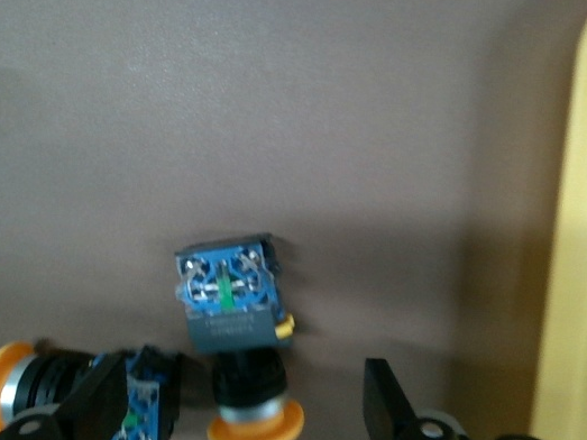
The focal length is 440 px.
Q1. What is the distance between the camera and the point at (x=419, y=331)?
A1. about 184 mm

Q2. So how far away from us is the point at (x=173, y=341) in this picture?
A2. about 193 mm

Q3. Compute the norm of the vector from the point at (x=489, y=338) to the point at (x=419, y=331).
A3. about 28 mm

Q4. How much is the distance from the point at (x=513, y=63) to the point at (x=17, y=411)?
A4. about 238 mm

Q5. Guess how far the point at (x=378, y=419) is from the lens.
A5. about 130 mm

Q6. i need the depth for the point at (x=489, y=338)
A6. about 181 mm

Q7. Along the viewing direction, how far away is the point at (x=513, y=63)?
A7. about 167 mm

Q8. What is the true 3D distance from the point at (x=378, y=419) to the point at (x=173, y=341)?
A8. about 101 mm

